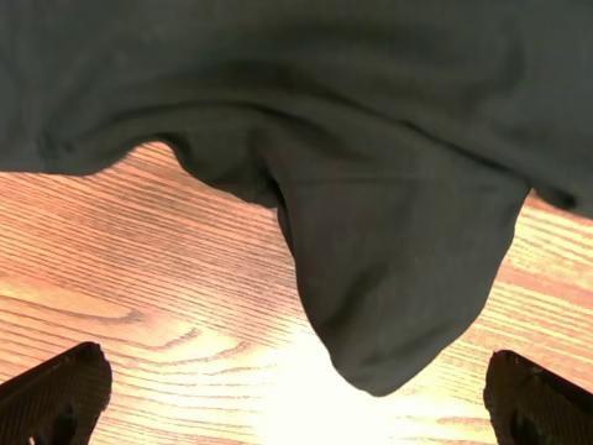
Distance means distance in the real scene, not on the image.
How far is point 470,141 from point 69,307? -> Approx. 25.0 cm
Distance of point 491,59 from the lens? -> Approx. 20.5 cm
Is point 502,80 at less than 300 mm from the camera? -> Yes
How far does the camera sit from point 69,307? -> Approx. 24.3 cm
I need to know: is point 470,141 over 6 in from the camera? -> Yes
